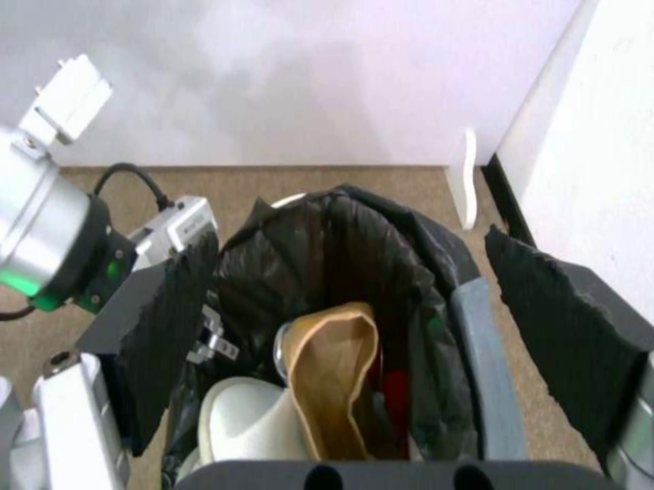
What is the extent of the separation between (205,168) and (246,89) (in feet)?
0.569

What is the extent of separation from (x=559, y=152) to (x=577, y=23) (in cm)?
16.7

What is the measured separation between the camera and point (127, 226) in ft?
2.093

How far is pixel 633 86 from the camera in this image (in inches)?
19.55

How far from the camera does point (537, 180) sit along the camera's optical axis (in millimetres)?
686

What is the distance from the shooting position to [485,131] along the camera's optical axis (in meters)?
0.748

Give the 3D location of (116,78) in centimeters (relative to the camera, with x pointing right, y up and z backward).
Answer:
(-34.4, 20.6, -53.8)

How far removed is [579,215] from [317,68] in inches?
19.94

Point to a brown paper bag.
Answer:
(334, 382)

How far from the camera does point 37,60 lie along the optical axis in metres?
0.503

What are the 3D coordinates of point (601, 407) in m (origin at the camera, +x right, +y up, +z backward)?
(0.065, -0.029, -0.079)

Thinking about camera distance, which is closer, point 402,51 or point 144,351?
point 144,351

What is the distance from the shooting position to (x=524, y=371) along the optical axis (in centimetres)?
62.1

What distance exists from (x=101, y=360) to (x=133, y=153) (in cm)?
67.3

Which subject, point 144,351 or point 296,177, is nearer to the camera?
point 144,351

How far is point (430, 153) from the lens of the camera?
768mm

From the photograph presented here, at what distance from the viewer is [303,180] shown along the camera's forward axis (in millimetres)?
724
